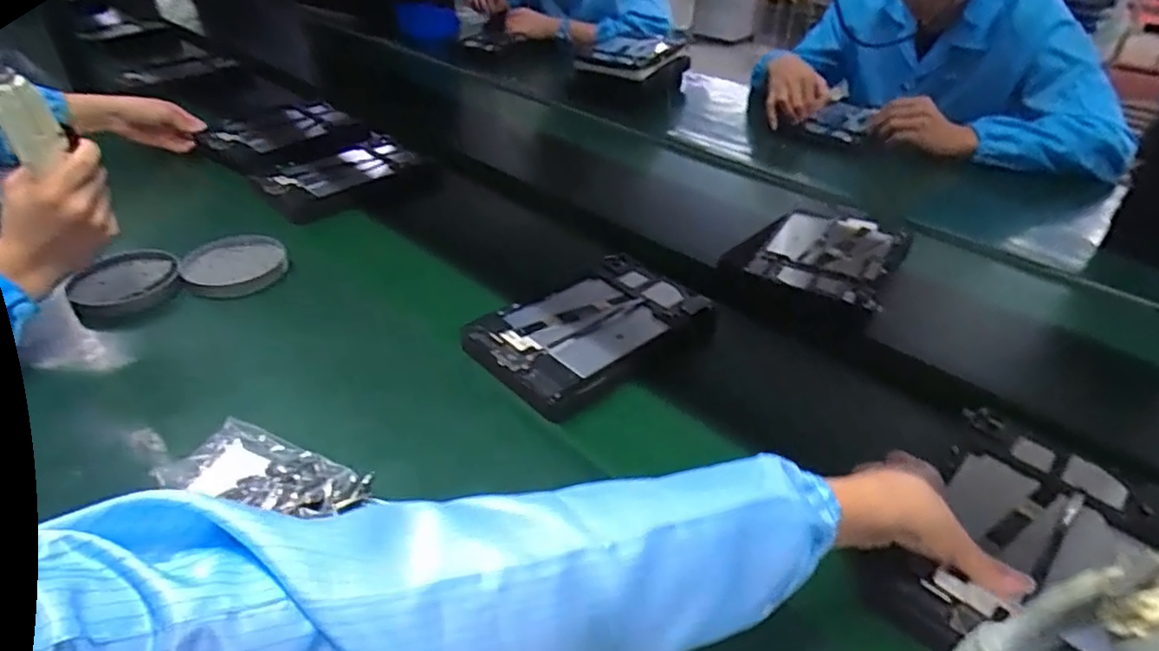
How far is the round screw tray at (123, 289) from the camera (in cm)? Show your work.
Edges: (69, 301), (178, 260)
Physical size: about 13.6 cm
Apparent size = sqrt((178 - 69)^2 + (301 - 260)^2) = 116 px
Focal length: about 650 px
Distance from the camera = focal length * physical size / apparent size = 650 * 13.6 / 116 = 76.2 cm
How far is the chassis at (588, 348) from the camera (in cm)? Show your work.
Edges: (461, 343), (715, 313)
Physical size: about 27.8 cm
Apparent size = sqrt((715 - 461)^2 + (343 - 313)^2) = 256 px
Distance from the camera = focal length * physical size / apparent size = 650 * 27.8 / 256 = 70.6 cm
